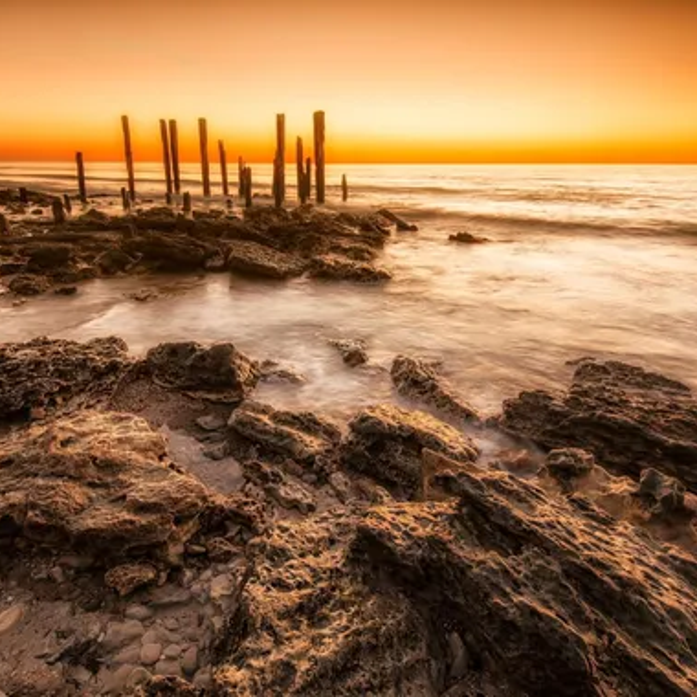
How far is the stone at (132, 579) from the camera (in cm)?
260.4
